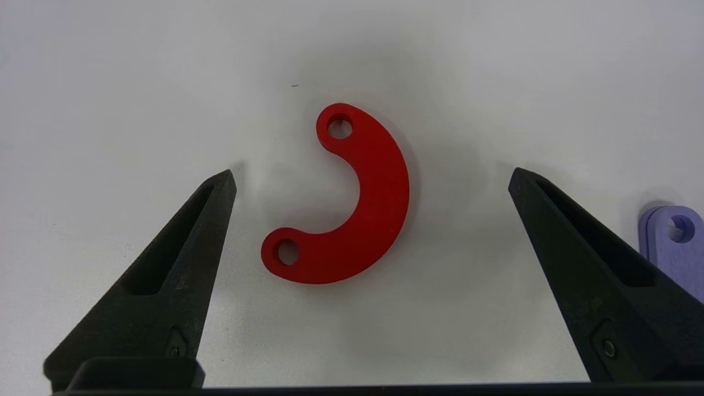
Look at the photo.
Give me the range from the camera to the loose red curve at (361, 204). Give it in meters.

About 0.132m.

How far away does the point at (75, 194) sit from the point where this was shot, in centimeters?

I'd estimate 14.3cm.

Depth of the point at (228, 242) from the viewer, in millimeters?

The camera is 138mm from the point at (228, 242).

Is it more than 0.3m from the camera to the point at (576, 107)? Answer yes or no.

no

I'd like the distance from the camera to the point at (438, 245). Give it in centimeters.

I'd estimate 13.5cm.

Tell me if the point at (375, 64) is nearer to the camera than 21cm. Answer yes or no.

yes

